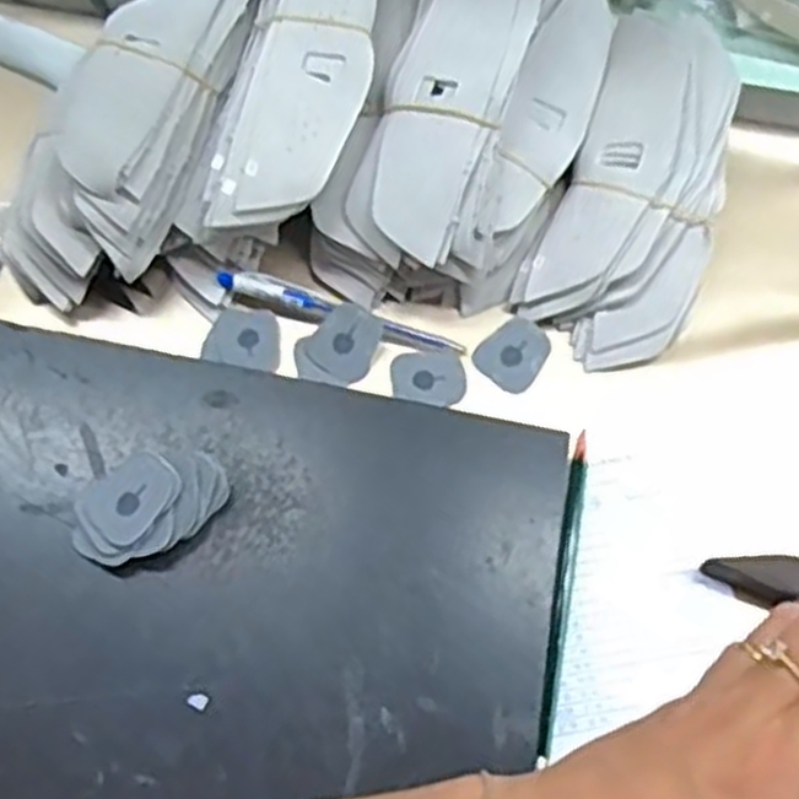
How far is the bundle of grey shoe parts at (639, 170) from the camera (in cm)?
54.9
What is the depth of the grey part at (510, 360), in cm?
52.2
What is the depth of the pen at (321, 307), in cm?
52.7
